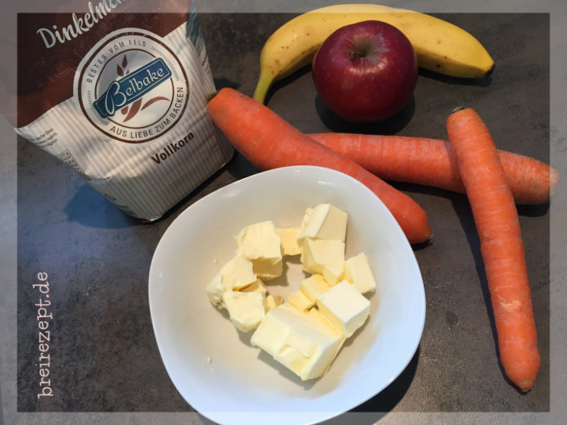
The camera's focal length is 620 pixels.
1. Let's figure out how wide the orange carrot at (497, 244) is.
about 1.1 inches
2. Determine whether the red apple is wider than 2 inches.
yep
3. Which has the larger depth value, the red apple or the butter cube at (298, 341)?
the red apple
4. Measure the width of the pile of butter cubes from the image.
about 3.9 inches
